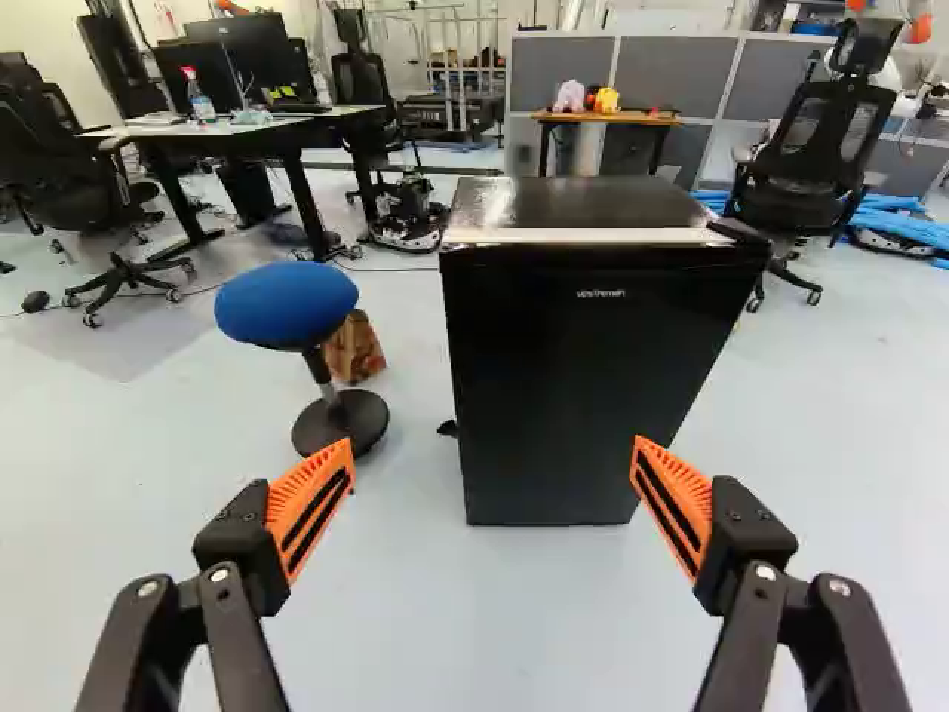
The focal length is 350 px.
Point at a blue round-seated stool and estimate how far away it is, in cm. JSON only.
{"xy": [282, 304], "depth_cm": 77.1}
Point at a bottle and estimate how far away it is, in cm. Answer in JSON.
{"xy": [202, 107], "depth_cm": 169.1}
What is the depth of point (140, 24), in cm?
372.3
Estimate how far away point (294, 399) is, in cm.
135.2
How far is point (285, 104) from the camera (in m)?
1.873
